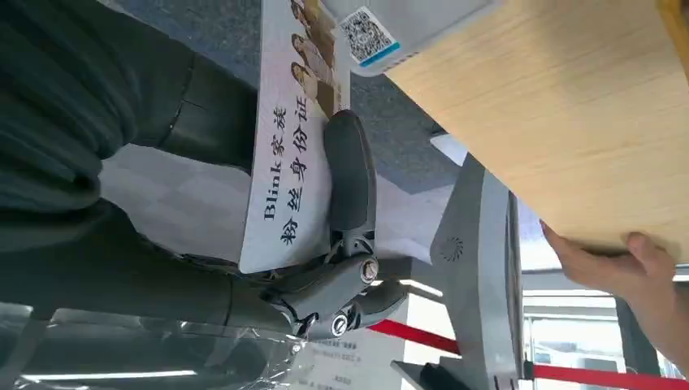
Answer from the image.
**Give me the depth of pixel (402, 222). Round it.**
2.6 metres.

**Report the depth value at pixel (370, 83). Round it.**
1.3 metres.

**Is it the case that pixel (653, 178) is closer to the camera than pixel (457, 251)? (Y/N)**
Y.

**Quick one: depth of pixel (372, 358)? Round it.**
3.2 metres.

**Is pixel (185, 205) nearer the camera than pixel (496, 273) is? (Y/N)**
N.

